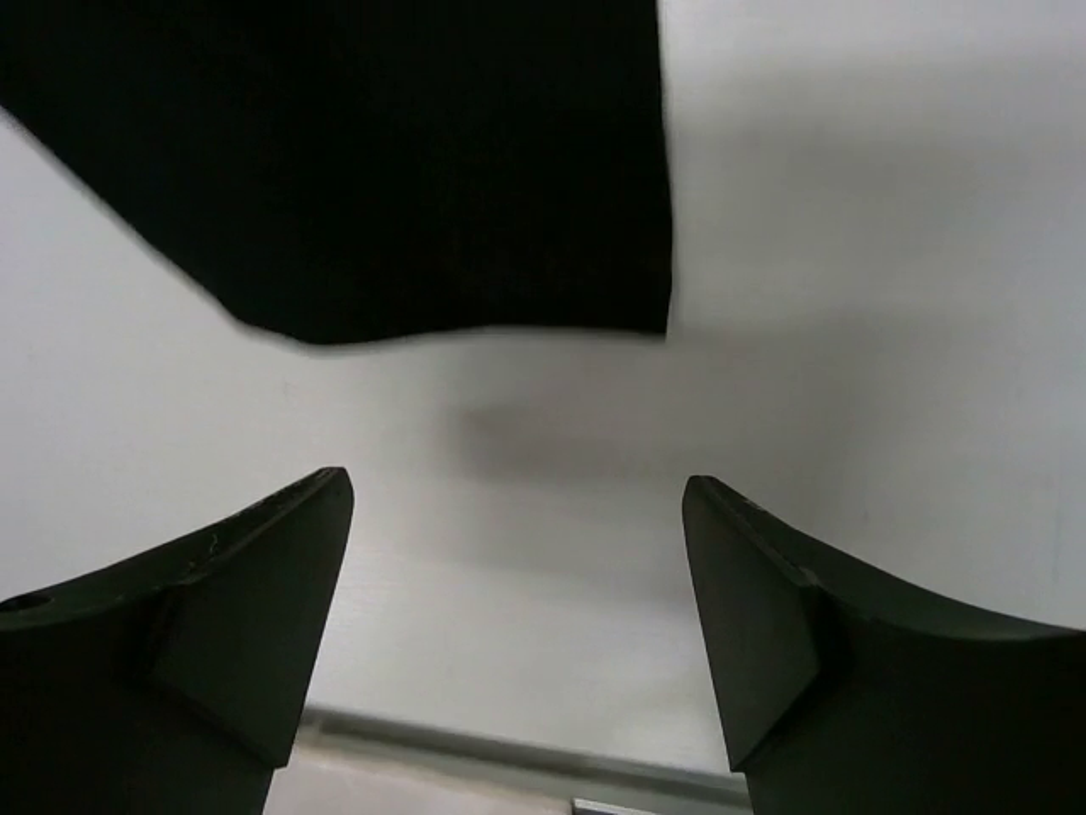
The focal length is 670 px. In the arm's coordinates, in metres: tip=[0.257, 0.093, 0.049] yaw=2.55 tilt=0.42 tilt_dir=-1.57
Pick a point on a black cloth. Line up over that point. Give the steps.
Black cloth: pixel (367, 170)
Where the gripper would land: (553, 411)
Error right in the picture ≈ -0.043 m
Error up in the picture ≈ 0.061 m
Picture right, in the arm's axes = (cos(yaw), sin(yaw)) = (cos(2.55), sin(2.55)) = (-0.830, 0.558)
Picture up, in the arm's axes = (-sin(yaw), cos(yaw)) = (-0.558, -0.830)
Move = error right × picture right + error up × picture up = -0.043 × (-0.830, 0.558) + 0.061 × (-0.558, -0.830) = (0.002, -0.075) m
New position = tip + move = (0.257, 0.093) + (0.002, -0.075) = (0.259, 0.018) m
Length of the move = √(0.002² + (-0.075)²) = 0.075 m
Already lined up (within 0.02 m)? 0.075 ≥ 0.02, so no
